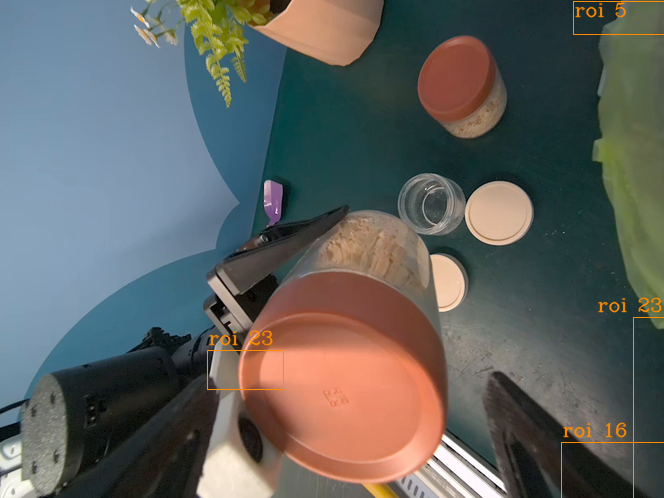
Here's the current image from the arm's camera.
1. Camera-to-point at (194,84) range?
About 0.568 m from the camera.
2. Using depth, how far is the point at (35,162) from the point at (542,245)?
Looks like 0.771 m.
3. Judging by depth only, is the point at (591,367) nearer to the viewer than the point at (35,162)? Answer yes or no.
yes
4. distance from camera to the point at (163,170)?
The depth is 0.599 m.
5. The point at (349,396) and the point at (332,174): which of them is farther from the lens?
It would be the point at (332,174).
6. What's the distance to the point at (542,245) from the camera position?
I'd say 0.340 m.
